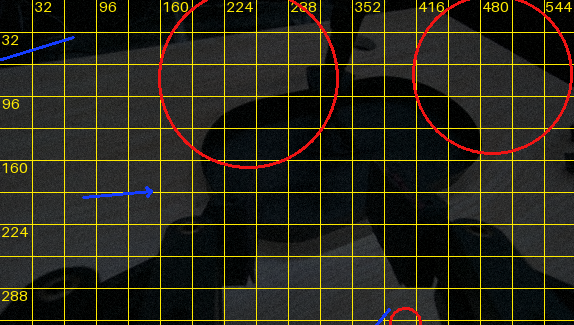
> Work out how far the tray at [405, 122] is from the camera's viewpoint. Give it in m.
approximately 0.357m
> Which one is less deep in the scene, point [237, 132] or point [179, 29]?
point [237, 132]
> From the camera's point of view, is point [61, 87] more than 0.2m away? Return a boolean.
true
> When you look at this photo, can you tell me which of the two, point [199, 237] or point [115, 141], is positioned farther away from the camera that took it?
point [115, 141]
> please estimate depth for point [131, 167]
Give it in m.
approximately 0.279m
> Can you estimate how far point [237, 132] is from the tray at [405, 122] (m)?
approximately 0.202m
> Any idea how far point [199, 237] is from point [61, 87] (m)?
approximately 0.384m
